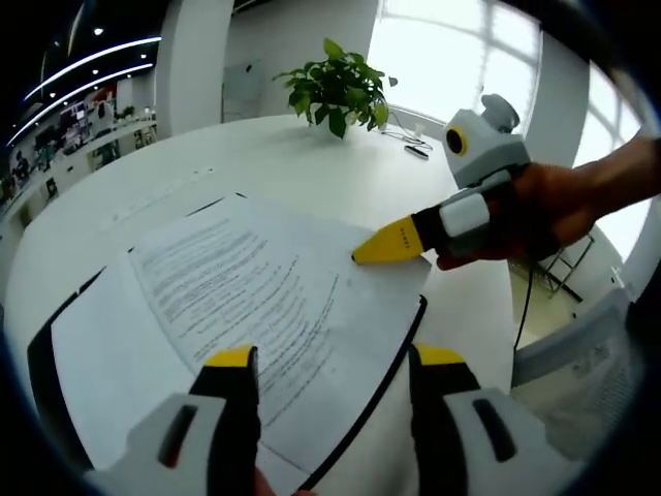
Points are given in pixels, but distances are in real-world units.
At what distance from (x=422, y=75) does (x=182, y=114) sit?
2.642 metres

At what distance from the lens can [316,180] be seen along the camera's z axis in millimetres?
403

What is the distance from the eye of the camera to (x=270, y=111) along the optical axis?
8.004 feet

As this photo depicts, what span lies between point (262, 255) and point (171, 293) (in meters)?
0.104

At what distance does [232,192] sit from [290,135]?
18.62 inches

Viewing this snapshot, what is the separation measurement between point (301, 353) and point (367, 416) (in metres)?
0.071

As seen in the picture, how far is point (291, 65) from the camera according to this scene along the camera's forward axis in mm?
1961

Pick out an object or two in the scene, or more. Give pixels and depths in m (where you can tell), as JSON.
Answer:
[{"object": "open folder", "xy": [43, 351]}, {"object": "printed page", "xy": [247, 290], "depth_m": 0.183}]

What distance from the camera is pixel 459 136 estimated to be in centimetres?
14.8

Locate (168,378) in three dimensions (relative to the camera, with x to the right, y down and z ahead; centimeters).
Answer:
(-12.4, 9.9, 10.6)

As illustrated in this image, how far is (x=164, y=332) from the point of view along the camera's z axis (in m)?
0.133

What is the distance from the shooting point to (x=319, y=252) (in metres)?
0.234

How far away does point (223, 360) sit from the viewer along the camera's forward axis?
84 mm

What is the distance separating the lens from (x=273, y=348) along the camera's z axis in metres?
0.147

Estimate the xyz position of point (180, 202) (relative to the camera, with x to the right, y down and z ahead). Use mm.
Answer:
(-254, -76, 292)

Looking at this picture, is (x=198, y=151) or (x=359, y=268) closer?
(x=359, y=268)

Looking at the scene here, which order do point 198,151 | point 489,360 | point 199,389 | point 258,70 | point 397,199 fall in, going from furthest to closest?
point 258,70, point 198,151, point 397,199, point 489,360, point 199,389

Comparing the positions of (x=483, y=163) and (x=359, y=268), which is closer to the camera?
(x=483, y=163)
